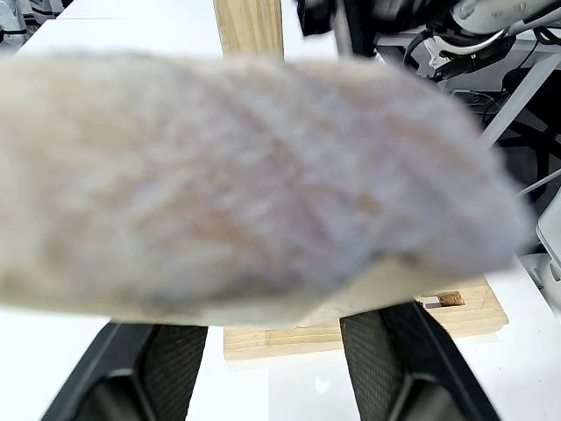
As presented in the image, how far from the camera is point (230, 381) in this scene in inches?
7.77

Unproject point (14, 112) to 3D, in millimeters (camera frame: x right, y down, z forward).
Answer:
(-70, -31, 68)

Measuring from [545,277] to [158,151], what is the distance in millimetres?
368

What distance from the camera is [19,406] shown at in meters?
0.180

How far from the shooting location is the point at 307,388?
7.87 inches

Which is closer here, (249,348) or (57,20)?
(249,348)

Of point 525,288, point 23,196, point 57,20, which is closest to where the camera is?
point 23,196

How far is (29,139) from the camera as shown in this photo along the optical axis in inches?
2.51

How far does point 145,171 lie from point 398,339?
0.227ft

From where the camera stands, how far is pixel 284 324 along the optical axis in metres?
0.064

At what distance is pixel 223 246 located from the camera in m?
0.056

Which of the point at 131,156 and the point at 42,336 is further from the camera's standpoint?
the point at 42,336

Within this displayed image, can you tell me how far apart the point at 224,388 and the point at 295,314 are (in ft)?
0.559

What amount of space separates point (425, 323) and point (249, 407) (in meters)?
0.176

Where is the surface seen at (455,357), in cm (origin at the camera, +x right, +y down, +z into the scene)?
(3.8, 2.7, 5.8)

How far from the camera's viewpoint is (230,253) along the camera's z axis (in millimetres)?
56

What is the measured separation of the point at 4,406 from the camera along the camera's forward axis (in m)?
0.178

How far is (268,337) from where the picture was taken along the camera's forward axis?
20.3cm

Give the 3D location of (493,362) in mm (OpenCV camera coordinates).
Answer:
(180, 112, 224)

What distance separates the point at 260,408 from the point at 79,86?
0.209 meters

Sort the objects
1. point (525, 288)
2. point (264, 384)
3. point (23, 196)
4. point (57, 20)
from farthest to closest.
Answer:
point (57, 20) > point (525, 288) > point (264, 384) > point (23, 196)

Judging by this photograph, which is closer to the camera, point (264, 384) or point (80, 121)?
point (80, 121)
